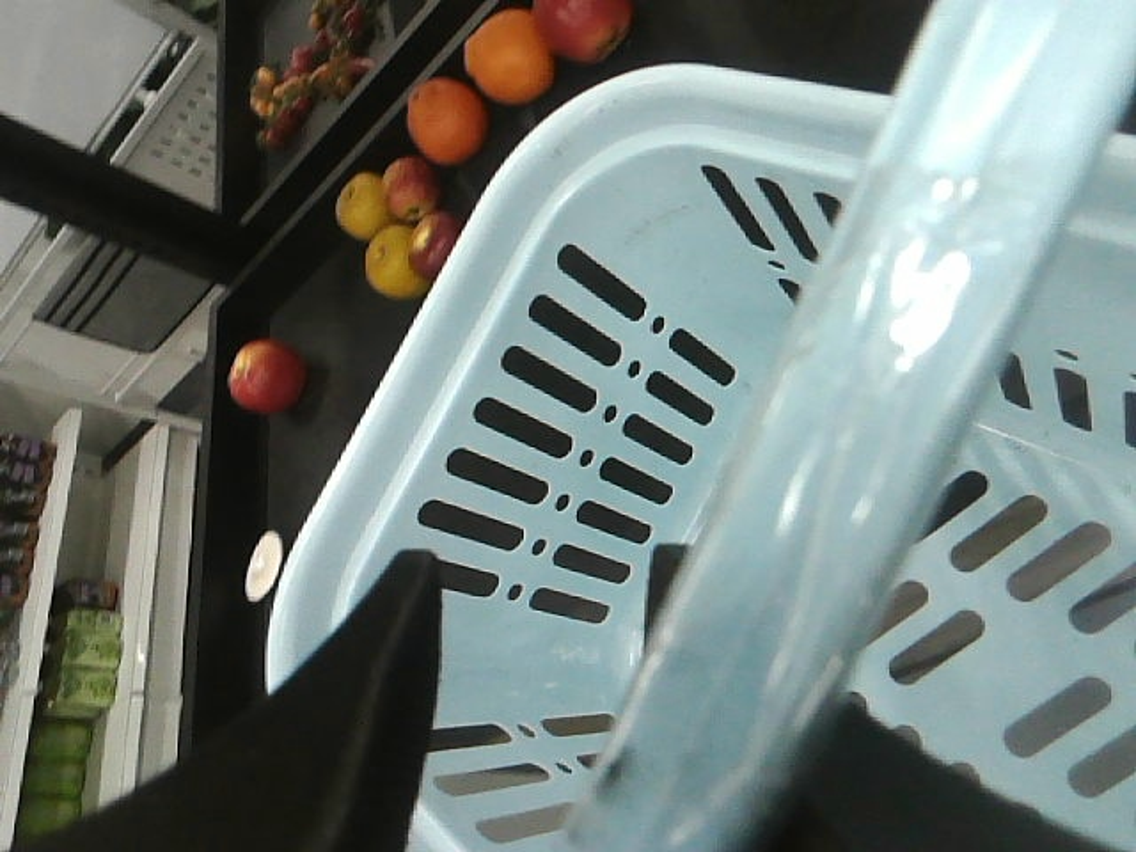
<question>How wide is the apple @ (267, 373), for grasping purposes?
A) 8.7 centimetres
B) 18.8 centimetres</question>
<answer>A</answer>
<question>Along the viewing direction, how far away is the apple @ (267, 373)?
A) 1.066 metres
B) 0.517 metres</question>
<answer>A</answer>
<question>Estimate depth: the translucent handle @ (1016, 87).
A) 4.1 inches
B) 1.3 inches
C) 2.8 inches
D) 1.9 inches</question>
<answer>C</answer>
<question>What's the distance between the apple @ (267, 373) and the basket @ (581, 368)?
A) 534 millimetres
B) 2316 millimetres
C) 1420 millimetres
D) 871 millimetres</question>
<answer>D</answer>
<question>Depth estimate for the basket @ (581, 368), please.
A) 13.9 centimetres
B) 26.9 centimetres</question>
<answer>B</answer>
